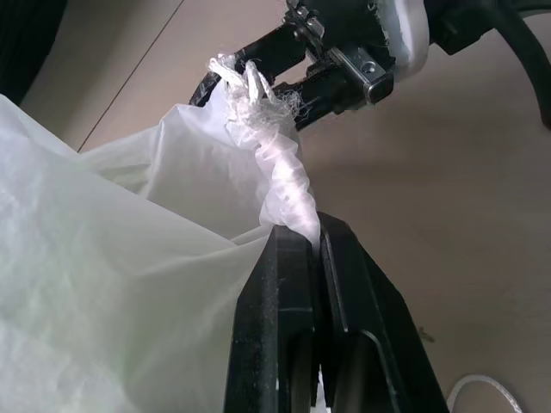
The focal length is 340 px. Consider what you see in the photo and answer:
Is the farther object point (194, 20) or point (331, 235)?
point (194, 20)

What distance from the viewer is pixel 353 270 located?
2.65 inches

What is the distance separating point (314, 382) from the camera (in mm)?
64

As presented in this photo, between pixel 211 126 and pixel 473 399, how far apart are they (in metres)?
0.165

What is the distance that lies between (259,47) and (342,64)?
4.1cm

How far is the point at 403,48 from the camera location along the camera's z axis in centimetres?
14.3

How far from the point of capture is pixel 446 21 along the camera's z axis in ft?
0.490

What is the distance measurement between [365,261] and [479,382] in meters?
0.120

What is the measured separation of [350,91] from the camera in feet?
0.474

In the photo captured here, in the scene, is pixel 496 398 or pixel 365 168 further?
pixel 365 168

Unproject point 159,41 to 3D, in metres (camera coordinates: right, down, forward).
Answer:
(-0.089, -0.127, 0.258)

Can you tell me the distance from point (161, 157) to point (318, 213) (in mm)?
103

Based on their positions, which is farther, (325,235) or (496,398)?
(496,398)

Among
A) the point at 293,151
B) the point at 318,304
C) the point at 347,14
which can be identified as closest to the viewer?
the point at 318,304

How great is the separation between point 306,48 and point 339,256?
12.3 cm

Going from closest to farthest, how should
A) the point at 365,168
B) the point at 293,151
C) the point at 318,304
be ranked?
1. the point at 318,304
2. the point at 293,151
3. the point at 365,168

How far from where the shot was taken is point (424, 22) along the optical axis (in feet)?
0.453

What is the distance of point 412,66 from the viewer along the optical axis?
0.488 ft

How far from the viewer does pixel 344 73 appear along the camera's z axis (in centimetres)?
14.3

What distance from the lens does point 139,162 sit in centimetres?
16.2

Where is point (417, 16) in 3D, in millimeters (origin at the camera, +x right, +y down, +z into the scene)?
(58, -78, 136)

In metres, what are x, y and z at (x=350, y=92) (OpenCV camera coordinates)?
(0.032, -0.049, 0.145)

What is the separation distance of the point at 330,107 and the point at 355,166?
0.204ft
